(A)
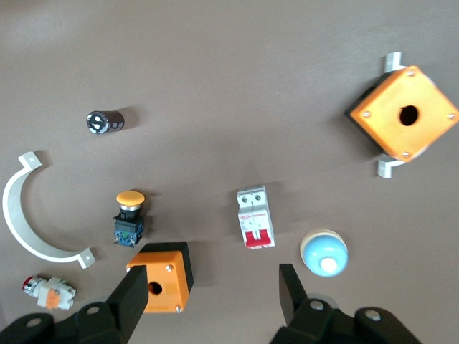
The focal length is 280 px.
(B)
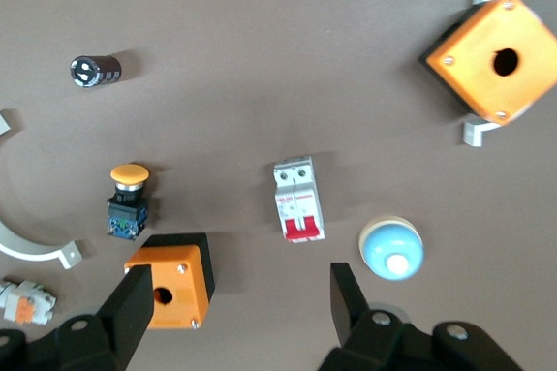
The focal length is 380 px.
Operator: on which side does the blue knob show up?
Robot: Right.
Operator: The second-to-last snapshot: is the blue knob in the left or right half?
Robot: Right.
